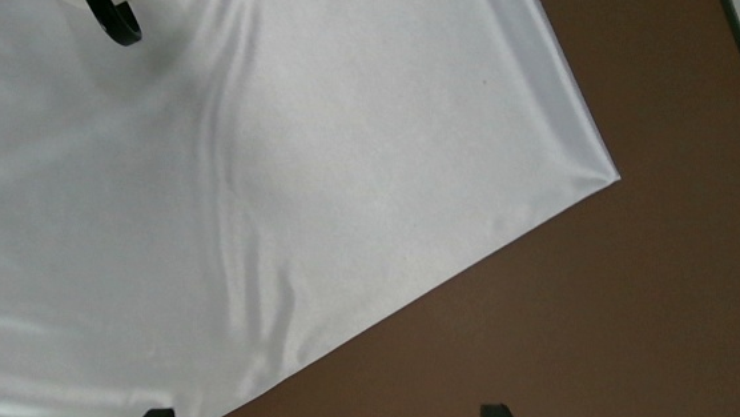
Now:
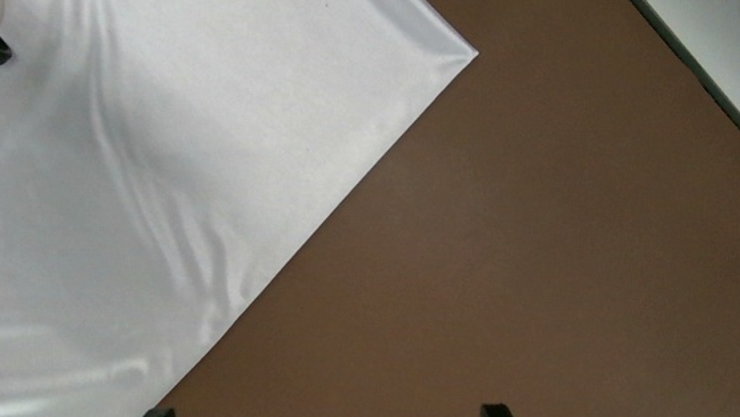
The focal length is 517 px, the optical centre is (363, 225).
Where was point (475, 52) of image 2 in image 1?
[617, 176]
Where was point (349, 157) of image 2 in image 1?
[454, 246]
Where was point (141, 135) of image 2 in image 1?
[246, 159]
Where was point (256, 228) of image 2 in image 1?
[334, 291]
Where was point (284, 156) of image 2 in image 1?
[388, 225]
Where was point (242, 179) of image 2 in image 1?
[337, 236]
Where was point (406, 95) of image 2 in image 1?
[533, 198]
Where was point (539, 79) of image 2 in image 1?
[668, 220]
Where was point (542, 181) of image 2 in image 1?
[636, 324]
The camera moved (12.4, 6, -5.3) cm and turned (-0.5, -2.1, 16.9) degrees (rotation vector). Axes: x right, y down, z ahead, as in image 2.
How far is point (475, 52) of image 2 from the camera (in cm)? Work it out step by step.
Same point in image 1: (617, 176)
Lens distortion: small
Without the rotation = (617, 176) rotated by (0.5, 2.1, -16.9) degrees = (614, 95)
Parallax in x = 614 - 475 = 139 px
Pixels from centre = 614 - 363 = 251 px
Depth = (focal length × move right - pixels from centre × move ahead) / parallax = (517 × 12.4 - 251 × (-5.3)) / 139 = (6410.8 - (-1330.3)) / 139 = 7741.1 / 139 = 55.7 cm
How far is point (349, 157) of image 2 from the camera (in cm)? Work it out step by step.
Same point in image 1: (454, 246)
Lens distortion: small
Without the rotation = (454, 246) rotated by (0.5, 2.1, -16.9) degrees = (475, 211)
Parallax in x = 475 - 349 = 126 px
Pixels from centre = 475 - 363 = 112 px
Depth = (focal length × move right - pixels from centre × move ahead) / parallax = (517 × 12.4 - 112 × (-5.3)) / 126 = (6410.8 - (-593.6)) / 126 = 7004.4 / 126 = 55.6 cm
